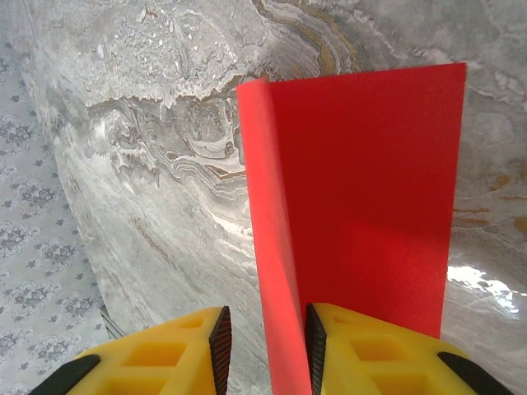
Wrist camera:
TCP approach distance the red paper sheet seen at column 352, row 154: 0.03 m.
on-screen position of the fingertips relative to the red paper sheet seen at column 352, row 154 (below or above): Below.
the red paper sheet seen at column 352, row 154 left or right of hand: Right.
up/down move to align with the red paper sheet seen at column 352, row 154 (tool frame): 0.04 m up.
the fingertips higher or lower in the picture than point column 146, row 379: Higher.
